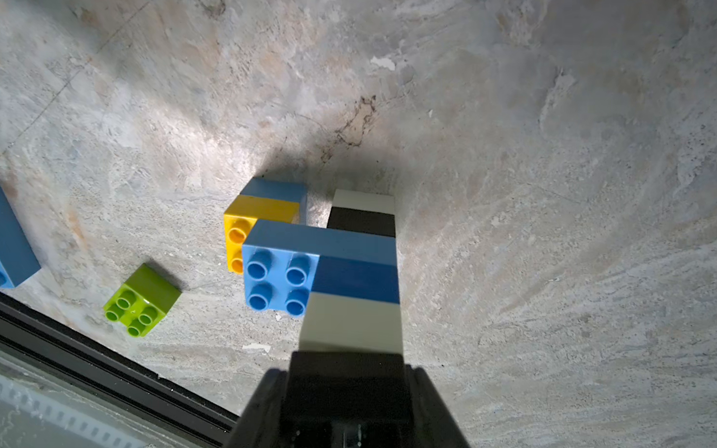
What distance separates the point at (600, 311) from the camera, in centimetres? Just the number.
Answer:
23.0
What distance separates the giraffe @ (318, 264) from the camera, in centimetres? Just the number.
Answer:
11.7
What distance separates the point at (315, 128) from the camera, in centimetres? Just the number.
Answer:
16.8
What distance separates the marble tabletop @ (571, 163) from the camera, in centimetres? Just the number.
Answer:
17.7
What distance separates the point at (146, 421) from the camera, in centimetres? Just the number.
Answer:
30.6
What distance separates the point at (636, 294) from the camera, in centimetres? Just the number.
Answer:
22.2
